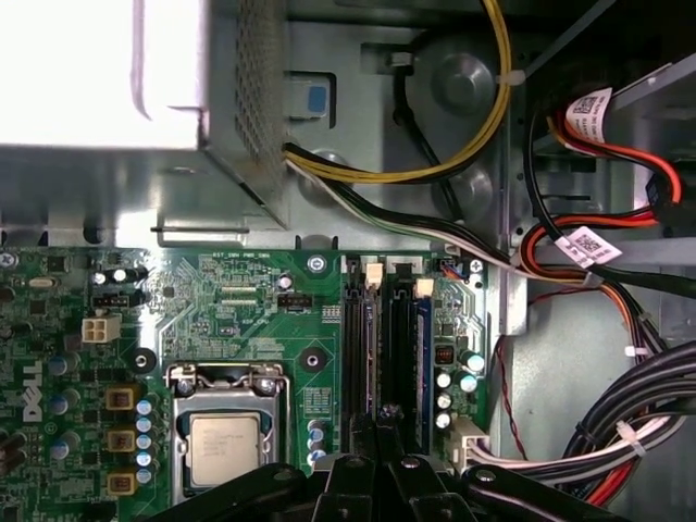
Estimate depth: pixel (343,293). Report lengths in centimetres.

Looks like 19.3 centimetres.

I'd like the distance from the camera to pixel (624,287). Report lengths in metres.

Estimated at 0.192 metres.

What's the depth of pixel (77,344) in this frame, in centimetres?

Looks like 18.5 centimetres.

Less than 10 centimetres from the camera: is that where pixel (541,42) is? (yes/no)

no

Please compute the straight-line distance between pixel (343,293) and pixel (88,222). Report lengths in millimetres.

Approximately 108 millimetres.

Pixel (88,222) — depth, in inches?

It's roughly 6.6 inches from the lens.

